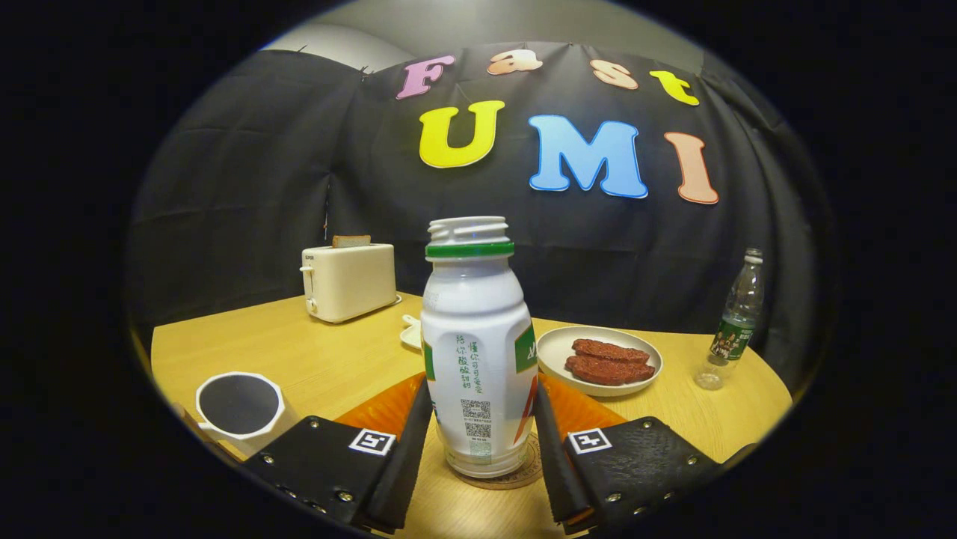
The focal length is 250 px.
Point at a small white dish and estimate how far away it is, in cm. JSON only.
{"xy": [411, 333], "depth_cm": 41.0}
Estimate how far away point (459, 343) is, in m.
0.087
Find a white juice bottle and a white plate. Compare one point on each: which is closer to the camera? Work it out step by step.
White juice bottle: pixel (478, 352), depth ~ 8.7 cm
White plate: pixel (553, 348), depth ~ 35.4 cm
Depths: 8.7 < 35.4
Closer to the camera: white juice bottle
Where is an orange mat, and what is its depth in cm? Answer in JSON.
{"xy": [381, 408], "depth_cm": 9.0}
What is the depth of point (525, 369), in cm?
9.7
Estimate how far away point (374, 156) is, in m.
0.777
